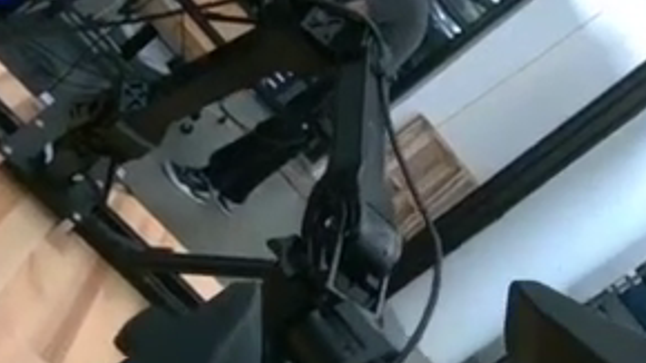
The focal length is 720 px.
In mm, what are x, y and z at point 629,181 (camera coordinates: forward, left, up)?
(4818, -2049, 0)

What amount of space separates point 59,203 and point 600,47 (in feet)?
15.851

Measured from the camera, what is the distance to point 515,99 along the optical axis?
5135 millimetres

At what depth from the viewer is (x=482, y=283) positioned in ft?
16.325

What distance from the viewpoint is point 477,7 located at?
16.498 ft

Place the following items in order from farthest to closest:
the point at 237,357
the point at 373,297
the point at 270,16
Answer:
the point at 270,16, the point at 373,297, the point at 237,357

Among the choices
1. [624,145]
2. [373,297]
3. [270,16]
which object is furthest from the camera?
[624,145]

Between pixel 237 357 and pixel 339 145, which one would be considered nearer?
pixel 237 357

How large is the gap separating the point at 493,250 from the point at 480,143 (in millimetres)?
793

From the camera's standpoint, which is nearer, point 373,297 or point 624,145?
point 373,297

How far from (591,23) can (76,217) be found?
15.770 ft

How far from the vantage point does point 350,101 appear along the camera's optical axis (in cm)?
63.5

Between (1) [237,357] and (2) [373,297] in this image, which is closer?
(1) [237,357]

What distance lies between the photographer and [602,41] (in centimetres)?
503.1

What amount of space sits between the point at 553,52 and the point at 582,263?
1485 millimetres

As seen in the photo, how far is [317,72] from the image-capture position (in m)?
0.715

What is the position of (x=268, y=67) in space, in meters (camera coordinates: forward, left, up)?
(0.742, 0.056, 0.116)

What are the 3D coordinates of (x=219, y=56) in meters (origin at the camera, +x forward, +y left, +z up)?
(0.759, 0.109, 0.131)

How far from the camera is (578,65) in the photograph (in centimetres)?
506.9

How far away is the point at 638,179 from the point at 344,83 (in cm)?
465.6

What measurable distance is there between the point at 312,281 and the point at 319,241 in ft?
0.106

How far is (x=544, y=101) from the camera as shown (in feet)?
16.787

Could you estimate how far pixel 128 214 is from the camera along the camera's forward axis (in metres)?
1.023
